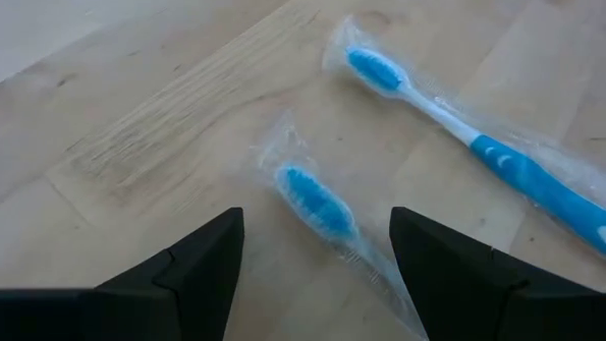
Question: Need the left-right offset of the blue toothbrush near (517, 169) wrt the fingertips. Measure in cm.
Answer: right: 7.8 cm

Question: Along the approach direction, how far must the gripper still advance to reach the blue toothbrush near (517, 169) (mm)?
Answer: approximately 18 mm

